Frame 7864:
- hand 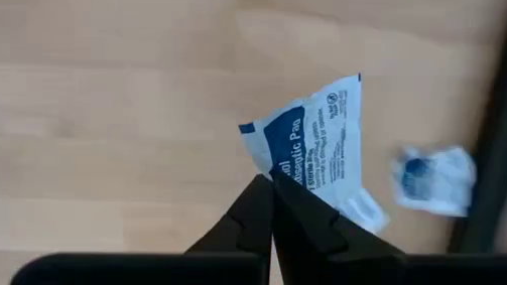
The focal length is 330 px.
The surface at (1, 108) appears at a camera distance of 193 millimetres.
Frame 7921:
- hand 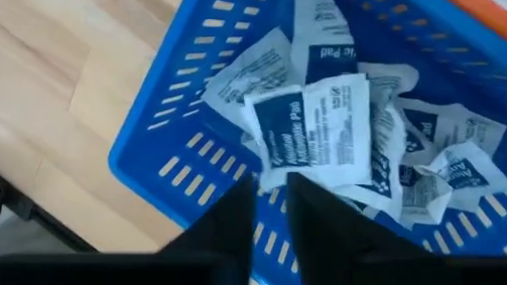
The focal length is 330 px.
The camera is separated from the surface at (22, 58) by 189 millimetres.
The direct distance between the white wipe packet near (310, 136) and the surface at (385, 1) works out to 52 millimetres.
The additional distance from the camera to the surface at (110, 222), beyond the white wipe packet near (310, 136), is 98 millimetres.
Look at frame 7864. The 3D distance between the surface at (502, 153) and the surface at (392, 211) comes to 76 millimetres.
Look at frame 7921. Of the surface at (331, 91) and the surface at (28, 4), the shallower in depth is the surface at (331, 91).
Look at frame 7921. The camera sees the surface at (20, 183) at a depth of 233 millimetres.
